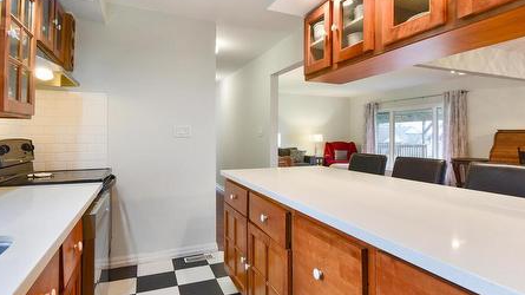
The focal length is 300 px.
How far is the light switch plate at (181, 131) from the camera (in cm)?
283.8
